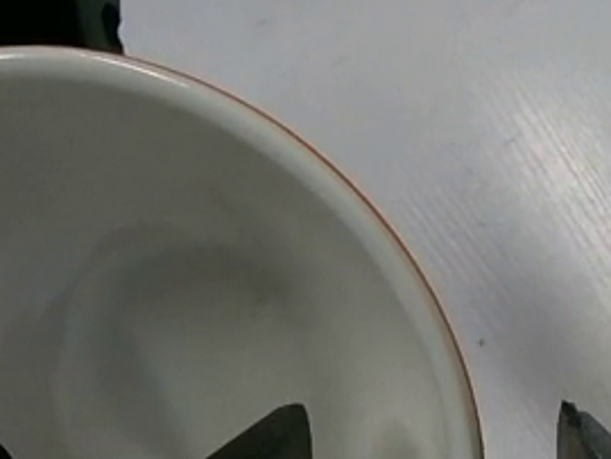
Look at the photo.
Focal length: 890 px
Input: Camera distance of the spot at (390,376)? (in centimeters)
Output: approx. 13.1 cm
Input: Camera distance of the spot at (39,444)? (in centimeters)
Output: approx. 16.5 cm
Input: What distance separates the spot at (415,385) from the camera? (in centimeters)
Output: approx. 12.5 cm
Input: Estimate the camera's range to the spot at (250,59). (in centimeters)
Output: approx. 46.8 cm
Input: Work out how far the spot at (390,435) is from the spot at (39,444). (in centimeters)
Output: approx. 6.8 cm
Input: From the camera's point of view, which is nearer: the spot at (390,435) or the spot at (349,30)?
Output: the spot at (390,435)
